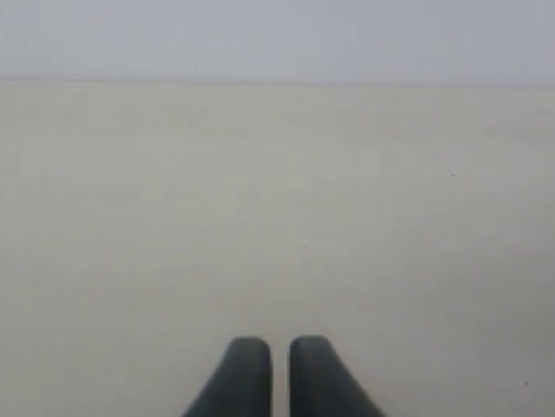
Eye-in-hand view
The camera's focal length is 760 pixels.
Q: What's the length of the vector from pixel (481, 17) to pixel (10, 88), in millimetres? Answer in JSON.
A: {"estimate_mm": 409}
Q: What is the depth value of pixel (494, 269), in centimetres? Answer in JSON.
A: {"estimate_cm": 44.6}
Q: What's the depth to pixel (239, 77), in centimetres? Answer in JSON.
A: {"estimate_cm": 68.4}
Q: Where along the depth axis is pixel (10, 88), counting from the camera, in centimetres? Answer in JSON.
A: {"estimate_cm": 66.3}
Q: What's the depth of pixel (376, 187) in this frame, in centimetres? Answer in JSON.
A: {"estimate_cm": 52.7}
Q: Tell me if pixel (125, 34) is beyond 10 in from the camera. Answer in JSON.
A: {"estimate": true}
